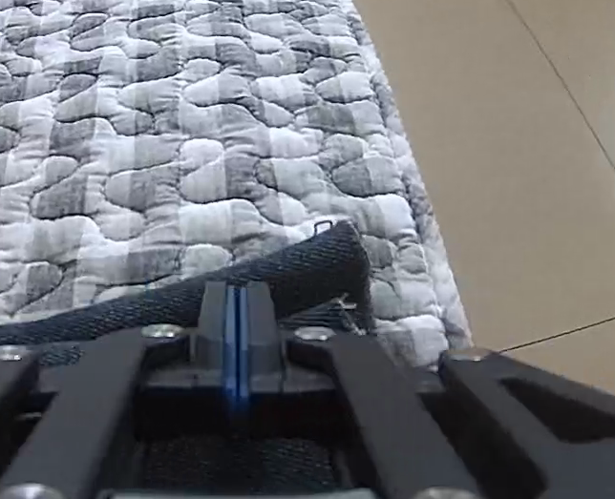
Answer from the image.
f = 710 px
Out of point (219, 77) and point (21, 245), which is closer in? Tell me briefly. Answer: That's point (21, 245).
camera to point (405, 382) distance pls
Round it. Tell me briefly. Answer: Point (405, 382) sits about 4 inches away.
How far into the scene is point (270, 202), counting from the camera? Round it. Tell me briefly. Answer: Its depth is about 8 inches.
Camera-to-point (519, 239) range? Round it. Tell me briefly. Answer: Somewhere near 25 inches.
